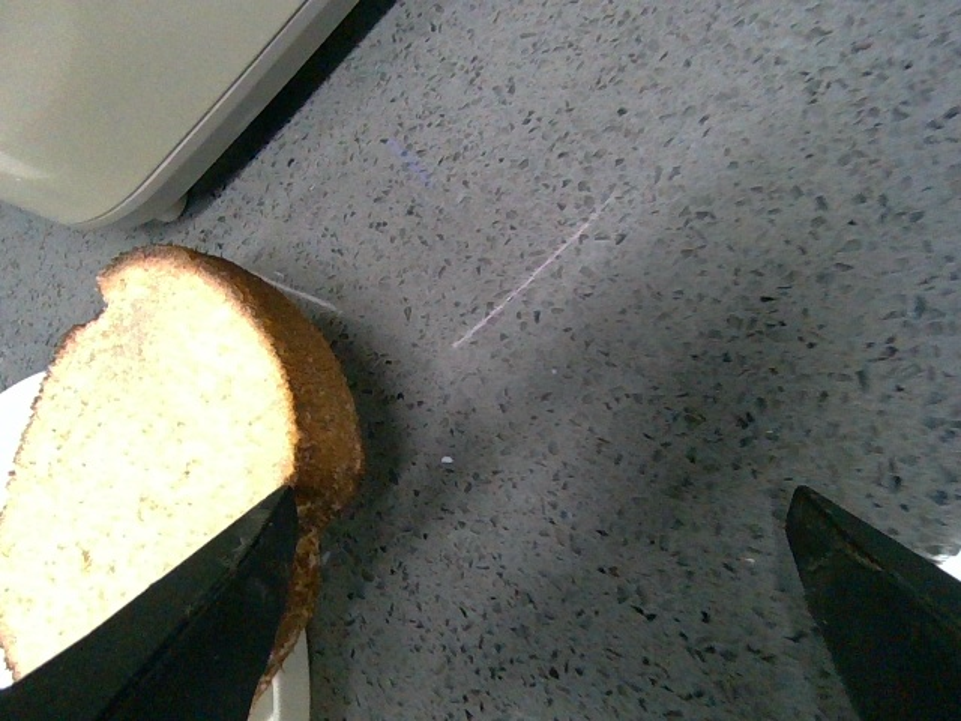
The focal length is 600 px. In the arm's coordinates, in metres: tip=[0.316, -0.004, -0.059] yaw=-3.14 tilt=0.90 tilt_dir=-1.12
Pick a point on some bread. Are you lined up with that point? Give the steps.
Bread: at (198, 397)
Where the gripper would land if lowered vertically: (583, 507)
Error right in the picture ≈ -0.072 m
Error up in the picture ≈ 0.021 m
Picture right, in the arm's axes = (cos(yaw), sin(yaw)) = (cos(-3.14), sin(-3.14)) = (-1.000, -0.002)
Picture up, in the arm's axes = (-sin(yaw), cos(yaw)) = (0.002, -1.000)
Move = error right * picture right + error up * picture up = -0.072 * (-1.000, -0.002) + 0.021 * (0.002, -1.000) = (0.072, -0.021) m
New position = tip + move = (0.316, -0.004) + (0.072, -0.021) = (0.388, -0.025) m
Length of the move = sqrt(0.072^2 + (-0.021)^2) = 0.075 m
Lined up (within 0.02 m)? 0.075 >= 0.02, so no
